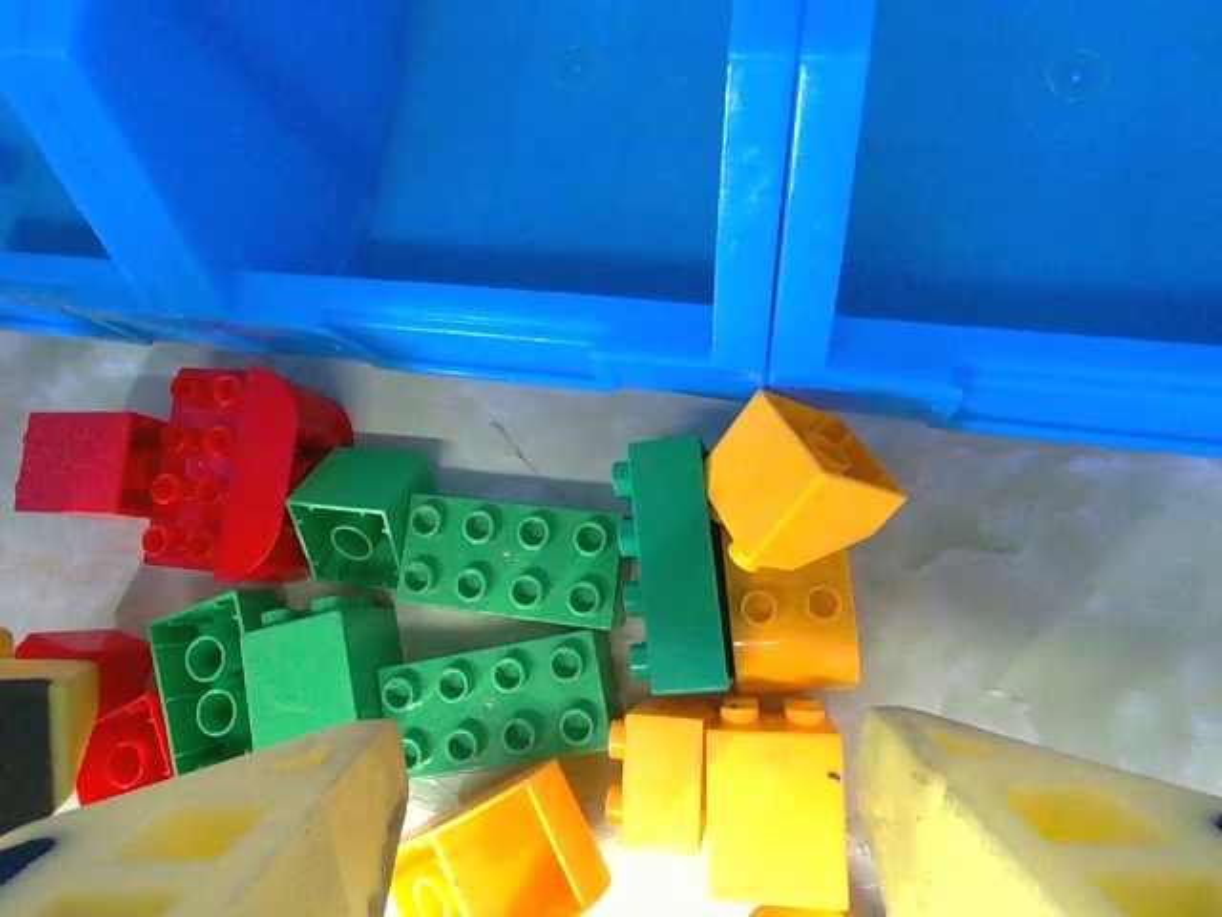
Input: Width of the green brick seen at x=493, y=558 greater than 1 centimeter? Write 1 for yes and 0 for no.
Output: 1
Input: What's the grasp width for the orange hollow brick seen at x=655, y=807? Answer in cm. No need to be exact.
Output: Approx. 2 centimeters.
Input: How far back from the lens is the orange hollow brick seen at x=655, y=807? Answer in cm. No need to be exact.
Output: Approx. 18 centimeters.
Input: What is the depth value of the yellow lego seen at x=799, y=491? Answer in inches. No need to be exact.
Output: Approx. 6 inches.
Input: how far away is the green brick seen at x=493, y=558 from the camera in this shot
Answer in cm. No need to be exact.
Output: Approx. 21 centimeters.
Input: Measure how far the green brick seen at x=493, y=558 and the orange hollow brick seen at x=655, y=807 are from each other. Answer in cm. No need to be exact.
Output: Approx. 8 centimeters.
